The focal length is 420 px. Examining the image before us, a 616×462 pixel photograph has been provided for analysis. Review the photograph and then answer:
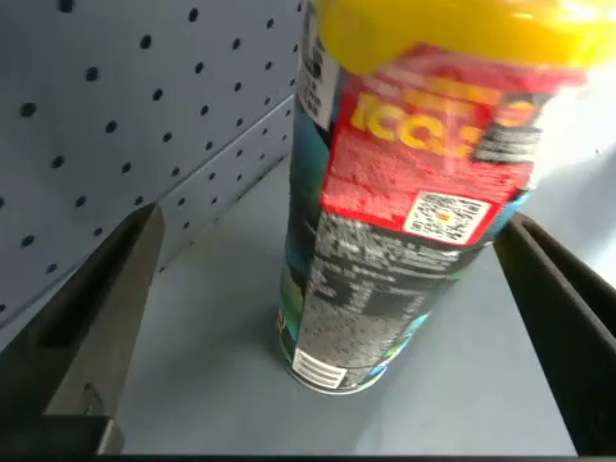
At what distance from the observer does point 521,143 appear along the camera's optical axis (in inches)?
3.20

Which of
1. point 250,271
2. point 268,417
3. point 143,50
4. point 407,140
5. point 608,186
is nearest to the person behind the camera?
point 407,140

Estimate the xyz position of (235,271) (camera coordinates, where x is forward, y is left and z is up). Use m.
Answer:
(0.261, 0.045, -0.026)

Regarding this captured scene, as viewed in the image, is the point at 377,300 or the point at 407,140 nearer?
the point at 407,140

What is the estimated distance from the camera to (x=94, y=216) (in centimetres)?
19.2

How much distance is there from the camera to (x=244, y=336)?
0.781ft

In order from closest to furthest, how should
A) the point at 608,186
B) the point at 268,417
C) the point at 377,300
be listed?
the point at 377,300 < the point at 268,417 < the point at 608,186

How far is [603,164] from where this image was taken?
13.86 inches

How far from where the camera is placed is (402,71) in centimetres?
7.3

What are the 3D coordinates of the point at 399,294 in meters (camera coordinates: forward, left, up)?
(0.126, -0.027, -0.019)

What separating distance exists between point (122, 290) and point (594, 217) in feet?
1.116

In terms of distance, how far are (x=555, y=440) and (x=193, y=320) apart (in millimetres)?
207

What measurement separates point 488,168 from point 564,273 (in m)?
0.037

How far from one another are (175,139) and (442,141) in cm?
16.2

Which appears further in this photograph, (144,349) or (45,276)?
(144,349)

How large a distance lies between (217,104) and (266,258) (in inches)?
3.85

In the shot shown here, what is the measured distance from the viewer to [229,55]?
21.3 centimetres

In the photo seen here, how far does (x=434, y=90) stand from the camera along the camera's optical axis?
7.4 cm

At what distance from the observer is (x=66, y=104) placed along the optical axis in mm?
152

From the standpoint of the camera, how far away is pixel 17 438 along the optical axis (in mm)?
60

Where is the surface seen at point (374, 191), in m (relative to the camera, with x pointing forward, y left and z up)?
(0.097, -0.015, 0.009)

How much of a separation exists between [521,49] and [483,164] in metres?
0.023

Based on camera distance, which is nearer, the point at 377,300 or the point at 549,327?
the point at 549,327
